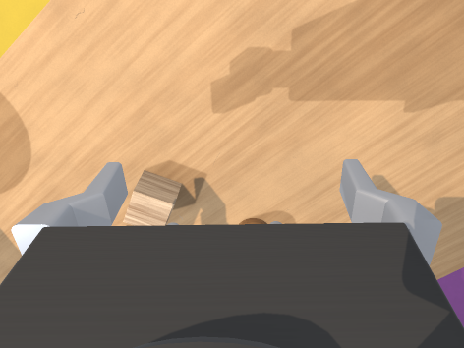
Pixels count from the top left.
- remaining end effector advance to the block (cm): 3.4
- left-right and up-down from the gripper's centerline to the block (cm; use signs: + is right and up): -5.2, -3.8
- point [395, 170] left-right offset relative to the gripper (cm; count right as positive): +10.4
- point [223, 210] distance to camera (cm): 25.8
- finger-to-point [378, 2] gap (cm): 11.9
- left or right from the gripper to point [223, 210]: left
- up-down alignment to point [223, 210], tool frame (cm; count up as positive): -6.6
